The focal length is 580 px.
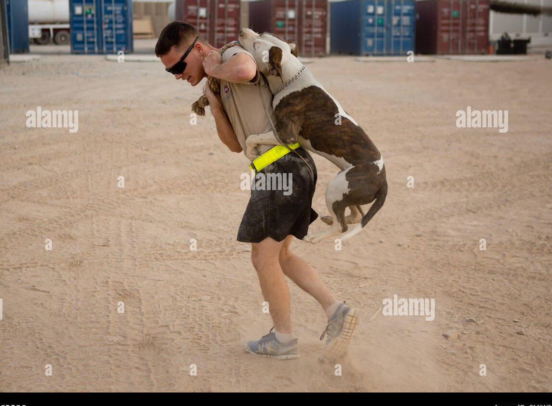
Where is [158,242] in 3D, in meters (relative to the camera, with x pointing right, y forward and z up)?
(-1.12, 5.51, -0.38)

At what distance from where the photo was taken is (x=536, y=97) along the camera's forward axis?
13982 mm

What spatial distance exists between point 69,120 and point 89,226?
5003 millimetres

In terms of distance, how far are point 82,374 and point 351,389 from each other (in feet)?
5.07

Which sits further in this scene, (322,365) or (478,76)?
(478,76)

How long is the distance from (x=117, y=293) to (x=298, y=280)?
5.52 ft

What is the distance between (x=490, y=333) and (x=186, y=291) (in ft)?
7.32

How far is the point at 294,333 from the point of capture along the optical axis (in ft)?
12.9

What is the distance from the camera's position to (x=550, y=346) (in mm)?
3750

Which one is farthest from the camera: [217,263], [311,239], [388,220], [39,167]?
[39,167]

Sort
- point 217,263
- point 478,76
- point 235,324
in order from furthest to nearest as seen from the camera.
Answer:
point 478,76, point 217,263, point 235,324

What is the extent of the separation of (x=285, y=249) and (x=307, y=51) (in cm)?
2545

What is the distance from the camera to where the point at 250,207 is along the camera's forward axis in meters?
3.16

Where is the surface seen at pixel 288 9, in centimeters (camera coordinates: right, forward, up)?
(58, 2725, 908)

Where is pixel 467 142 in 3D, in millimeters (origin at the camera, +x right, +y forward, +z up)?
(3108, 9463, 976)

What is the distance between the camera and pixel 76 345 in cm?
367

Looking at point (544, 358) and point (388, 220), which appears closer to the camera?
point (544, 358)

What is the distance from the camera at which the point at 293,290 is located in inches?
185

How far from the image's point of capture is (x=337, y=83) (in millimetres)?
16183

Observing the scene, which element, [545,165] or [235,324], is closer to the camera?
[235,324]

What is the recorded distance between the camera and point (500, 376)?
3.41 metres

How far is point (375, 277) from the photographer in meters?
4.86

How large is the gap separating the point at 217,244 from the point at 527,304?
2726mm
